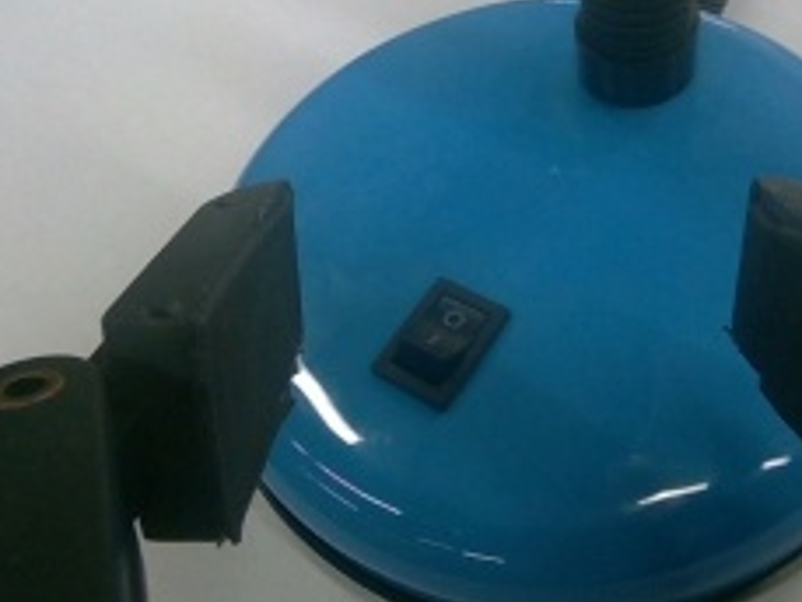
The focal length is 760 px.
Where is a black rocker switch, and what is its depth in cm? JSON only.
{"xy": [443, 341], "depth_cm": 12.8}
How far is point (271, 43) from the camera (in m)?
0.225
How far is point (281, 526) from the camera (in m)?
0.140
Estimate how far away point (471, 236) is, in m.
0.141
